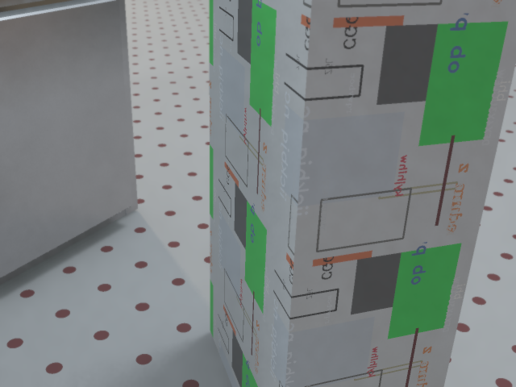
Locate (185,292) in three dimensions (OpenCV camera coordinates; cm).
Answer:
(-3.8, 5.2, 32.5)

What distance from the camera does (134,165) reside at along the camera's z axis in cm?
38.8

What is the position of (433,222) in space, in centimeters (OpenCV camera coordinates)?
(5.2, 0.8, 18.1)

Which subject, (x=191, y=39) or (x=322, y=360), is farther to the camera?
(x=191, y=39)

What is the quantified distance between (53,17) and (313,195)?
0.621 feet

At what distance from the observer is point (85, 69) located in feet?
1.042

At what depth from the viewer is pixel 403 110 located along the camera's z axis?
0.528ft

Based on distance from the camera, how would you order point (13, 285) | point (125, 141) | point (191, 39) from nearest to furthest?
point (13, 285) < point (125, 141) < point (191, 39)

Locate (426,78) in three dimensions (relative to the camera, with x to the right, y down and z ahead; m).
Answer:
(0.043, -0.030, 0.159)

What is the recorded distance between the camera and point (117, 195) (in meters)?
0.365

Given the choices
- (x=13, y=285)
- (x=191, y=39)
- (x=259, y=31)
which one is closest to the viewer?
(x=259, y=31)

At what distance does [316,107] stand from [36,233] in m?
0.214

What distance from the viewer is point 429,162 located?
0.171 metres

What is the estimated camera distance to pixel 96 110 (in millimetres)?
332

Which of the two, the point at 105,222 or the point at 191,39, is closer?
the point at 105,222

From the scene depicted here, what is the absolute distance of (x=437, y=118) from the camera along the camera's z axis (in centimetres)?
16.5

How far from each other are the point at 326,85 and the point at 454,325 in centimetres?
10.1

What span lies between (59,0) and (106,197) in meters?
0.117

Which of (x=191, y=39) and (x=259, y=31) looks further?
(x=191, y=39)

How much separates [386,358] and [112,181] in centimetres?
21.0

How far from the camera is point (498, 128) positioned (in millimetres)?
174

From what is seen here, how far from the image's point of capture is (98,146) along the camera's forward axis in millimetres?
340

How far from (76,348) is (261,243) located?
0.132 m
